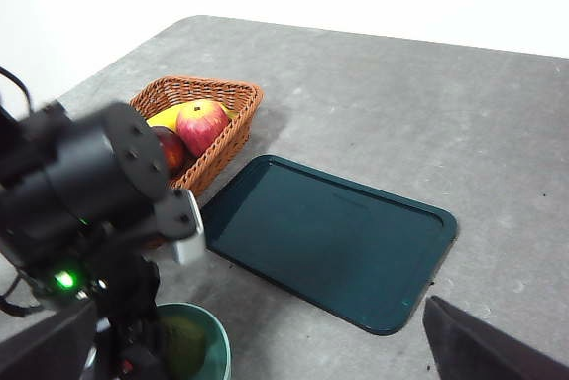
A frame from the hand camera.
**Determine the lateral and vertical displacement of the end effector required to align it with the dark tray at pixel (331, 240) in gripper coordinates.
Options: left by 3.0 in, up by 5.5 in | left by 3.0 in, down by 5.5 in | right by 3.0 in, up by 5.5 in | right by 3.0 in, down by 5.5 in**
right by 3.0 in, down by 5.5 in

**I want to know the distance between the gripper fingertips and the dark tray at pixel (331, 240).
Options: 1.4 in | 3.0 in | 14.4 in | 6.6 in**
14.4 in

